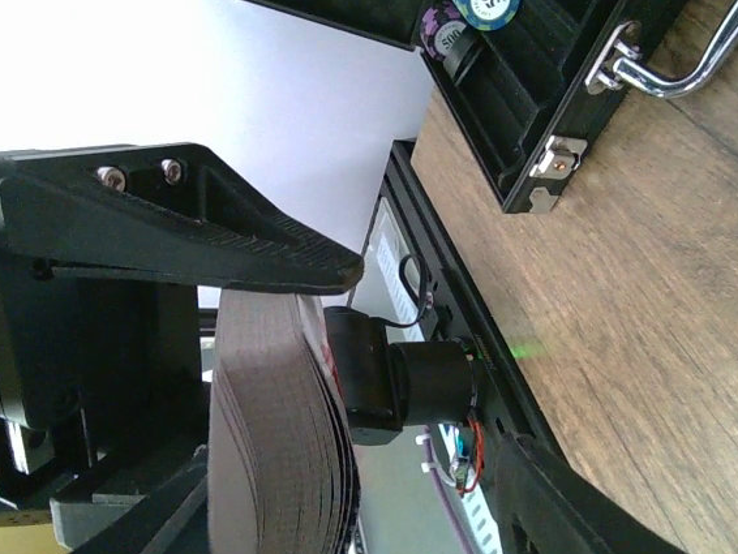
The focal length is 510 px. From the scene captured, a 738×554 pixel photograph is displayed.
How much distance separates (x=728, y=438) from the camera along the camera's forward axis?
20.6 centimetres

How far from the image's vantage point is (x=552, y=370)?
31.3 cm

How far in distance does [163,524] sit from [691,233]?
240 millimetres

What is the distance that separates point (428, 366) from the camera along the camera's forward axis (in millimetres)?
364

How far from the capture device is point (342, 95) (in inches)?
21.04

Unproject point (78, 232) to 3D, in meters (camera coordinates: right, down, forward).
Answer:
(-0.063, -0.010, 0.109)

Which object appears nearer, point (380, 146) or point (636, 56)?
point (636, 56)

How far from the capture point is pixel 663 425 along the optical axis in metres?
0.236

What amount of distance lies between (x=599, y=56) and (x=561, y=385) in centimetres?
18.1

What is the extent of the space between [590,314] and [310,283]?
21.9 cm

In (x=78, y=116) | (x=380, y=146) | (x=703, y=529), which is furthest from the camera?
(x=380, y=146)

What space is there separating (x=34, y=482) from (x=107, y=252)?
0.291ft

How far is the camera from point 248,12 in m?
0.461

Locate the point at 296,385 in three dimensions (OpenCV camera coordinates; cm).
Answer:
(-1.3, 1.9, 8.9)

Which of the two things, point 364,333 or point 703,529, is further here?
point 364,333

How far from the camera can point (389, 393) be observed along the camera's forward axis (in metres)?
0.347

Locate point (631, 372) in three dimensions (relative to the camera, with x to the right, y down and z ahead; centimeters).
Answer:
(13.2, 4.8, 25.4)

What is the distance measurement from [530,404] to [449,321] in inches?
4.44

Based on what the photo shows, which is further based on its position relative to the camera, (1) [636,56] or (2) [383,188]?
(2) [383,188]

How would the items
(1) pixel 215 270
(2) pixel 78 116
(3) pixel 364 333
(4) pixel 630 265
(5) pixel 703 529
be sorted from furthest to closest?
(2) pixel 78 116
(3) pixel 364 333
(4) pixel 630 265
(5) pixel 703 529
(1) pixel 215 270

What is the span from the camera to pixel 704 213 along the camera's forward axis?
0.718ft

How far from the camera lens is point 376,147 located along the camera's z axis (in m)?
0.588

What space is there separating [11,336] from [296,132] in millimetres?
467
